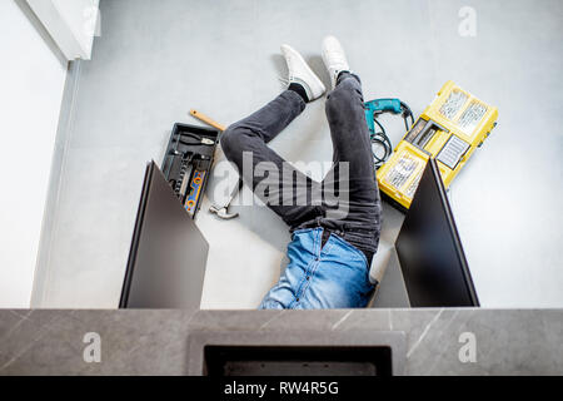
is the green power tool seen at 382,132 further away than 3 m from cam nope
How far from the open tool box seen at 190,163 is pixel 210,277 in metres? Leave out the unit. 0.45
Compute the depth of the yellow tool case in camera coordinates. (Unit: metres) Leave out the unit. 1.85
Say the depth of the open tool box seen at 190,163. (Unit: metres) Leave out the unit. 1.94
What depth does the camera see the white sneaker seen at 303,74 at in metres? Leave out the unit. 2.01
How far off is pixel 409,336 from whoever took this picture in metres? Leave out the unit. 1.21
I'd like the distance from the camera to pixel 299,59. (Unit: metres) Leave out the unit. 2.04
